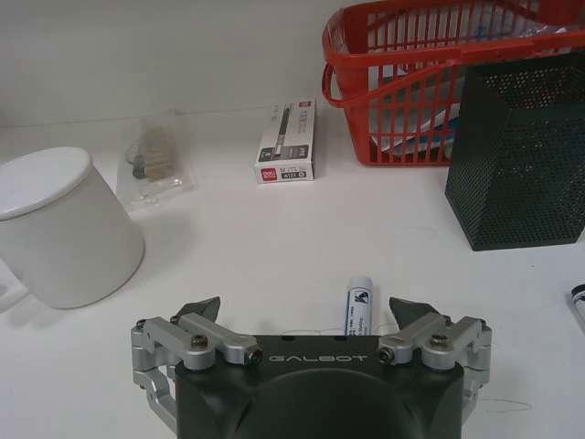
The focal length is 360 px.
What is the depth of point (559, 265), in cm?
24.1
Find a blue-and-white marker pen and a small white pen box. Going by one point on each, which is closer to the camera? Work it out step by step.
Blue-and-white marker pen: at (358, 308), depth: about 22.2 cm
Small white pen box: at (288, 143), depth: about 37.6 cm
Compare the depths: 22.2 < 37.6
Answer: blue-and-white marker pen
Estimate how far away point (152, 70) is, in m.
0.498
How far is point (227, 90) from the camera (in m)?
0.500
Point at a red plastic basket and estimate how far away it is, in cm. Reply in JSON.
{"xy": [411, 69], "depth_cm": 27.0}
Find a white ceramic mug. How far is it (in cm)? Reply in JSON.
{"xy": [59, 224], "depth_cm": 23.7}
